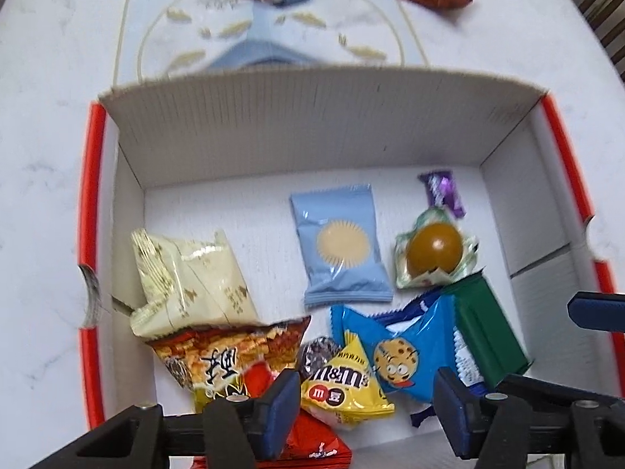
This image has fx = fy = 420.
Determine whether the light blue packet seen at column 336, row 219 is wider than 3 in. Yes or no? No.
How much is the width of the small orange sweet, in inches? 1.6
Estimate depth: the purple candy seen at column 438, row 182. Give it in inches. 12.6
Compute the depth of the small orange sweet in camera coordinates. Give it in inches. 11.2
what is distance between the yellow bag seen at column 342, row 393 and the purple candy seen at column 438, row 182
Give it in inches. 7.3
